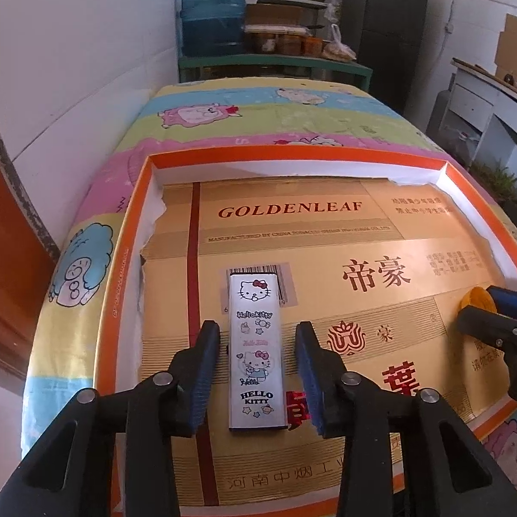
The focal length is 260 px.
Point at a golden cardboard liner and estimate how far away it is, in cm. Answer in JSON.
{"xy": [371, 241], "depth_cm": 17.3}
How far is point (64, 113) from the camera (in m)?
0.18
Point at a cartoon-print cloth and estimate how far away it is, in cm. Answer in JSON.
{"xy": [264, 113], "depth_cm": 34.1}
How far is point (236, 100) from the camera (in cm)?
38.3
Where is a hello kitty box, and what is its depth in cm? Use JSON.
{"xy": [256, 352], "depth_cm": 11.2}
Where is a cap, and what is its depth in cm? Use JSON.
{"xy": [474, 303], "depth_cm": 13.2}
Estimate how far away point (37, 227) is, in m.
0.16
